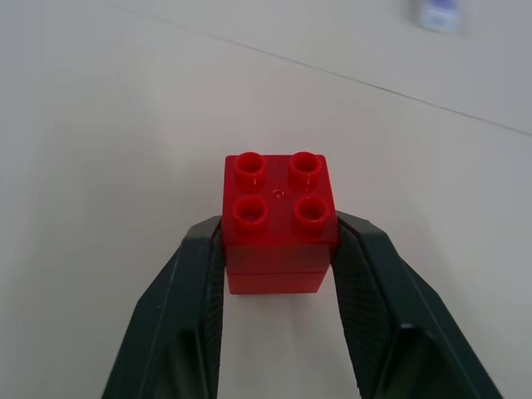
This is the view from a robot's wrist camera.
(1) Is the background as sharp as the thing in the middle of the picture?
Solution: No, the background is blurry while the middle is in clearer focus.
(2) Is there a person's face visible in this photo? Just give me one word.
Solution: No
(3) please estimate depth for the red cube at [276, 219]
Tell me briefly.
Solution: 8.6 cm.
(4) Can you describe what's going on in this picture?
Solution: A pair of black gripper fingers is holding a red toy building block with four round studs facing the camera. Behind it is a plain, pale surface with a thin dark line running across it. A small, blurry white and bluish object sits near the top right.
